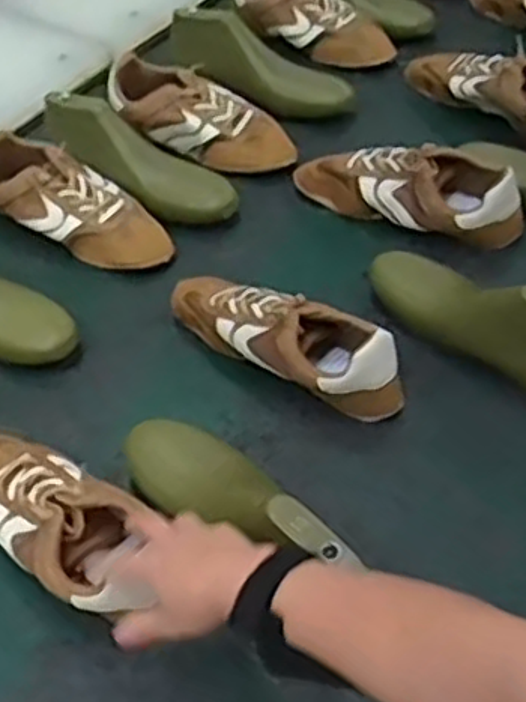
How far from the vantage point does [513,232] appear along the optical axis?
1.007 meters

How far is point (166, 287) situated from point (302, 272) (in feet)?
0.493

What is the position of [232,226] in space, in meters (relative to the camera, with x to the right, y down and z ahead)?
(-0.035, -0.142, 1.048)

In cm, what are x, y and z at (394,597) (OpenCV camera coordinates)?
(6.7, 12.6, 44.6)

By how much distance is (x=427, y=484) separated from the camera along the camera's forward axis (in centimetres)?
78.4

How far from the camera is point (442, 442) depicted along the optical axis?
816 millimetres

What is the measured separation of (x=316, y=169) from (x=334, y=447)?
38.3cm

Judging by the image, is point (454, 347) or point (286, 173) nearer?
point (454, 347)

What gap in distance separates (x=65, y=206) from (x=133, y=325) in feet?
0.548

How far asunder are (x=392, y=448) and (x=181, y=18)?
27.80 inches

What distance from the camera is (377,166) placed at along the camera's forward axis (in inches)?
40.03

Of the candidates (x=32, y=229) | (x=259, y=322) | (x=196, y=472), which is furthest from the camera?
(x=32, y=229)

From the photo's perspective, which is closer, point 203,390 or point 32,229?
point 203,390

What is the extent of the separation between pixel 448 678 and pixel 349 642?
6.2 cm

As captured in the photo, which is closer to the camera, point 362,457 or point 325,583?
point 325,583

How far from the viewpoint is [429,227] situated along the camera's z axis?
100.0cm

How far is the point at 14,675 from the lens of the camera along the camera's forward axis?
67.5cm

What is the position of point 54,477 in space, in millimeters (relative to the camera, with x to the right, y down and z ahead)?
(-171, 104, 738)

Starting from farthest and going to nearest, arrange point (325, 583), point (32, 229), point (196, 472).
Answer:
point (32, 229)
point (196, 472)
point (325, 583)

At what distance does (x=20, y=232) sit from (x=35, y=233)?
3.5 centimetres

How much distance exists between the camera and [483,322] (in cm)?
84.9

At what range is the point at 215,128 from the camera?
1.110m

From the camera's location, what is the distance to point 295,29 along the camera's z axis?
1298 millimetres
